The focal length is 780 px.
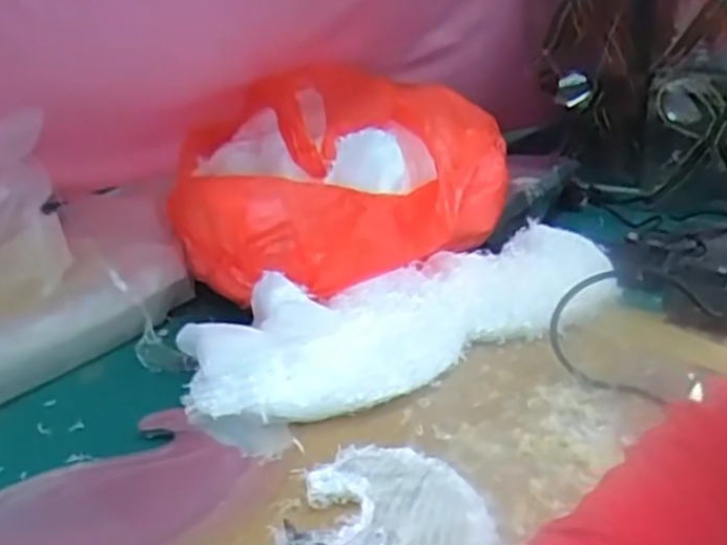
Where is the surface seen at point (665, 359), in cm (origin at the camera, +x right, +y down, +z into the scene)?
(26.0, 7.5, 67.1)

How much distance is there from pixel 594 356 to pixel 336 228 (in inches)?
10.98

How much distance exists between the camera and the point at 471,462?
21.87 inches

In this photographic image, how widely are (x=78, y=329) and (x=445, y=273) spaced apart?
1.173ft

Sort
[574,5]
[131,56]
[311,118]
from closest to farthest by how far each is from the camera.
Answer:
[131,56] < [311,118] < [574,5]

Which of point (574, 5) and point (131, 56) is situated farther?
point (574, 5)

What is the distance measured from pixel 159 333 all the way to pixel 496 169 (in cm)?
40.2

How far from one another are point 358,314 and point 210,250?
17.9 centimetres

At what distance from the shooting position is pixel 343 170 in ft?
2.606

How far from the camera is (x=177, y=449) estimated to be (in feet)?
1.901

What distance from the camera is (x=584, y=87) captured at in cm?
131.6

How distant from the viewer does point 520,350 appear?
699 mm

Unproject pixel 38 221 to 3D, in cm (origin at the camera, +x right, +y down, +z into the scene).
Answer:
(-30.1, -4.7, 71.4)

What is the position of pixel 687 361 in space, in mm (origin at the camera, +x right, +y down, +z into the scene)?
(278, 77, 669)

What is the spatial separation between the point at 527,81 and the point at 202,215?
3.240ft

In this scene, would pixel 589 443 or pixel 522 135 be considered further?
pixel 522 135

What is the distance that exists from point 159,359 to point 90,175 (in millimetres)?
369

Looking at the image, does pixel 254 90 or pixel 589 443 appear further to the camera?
pixel 254 90

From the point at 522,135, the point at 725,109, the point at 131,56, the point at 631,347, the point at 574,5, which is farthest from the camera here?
the point at 522,135

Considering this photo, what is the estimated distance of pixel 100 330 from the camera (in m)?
0.740

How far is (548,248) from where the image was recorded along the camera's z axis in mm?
851

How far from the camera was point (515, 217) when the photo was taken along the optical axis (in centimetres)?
97.5

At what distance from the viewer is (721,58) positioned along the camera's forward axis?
1314 millimetres
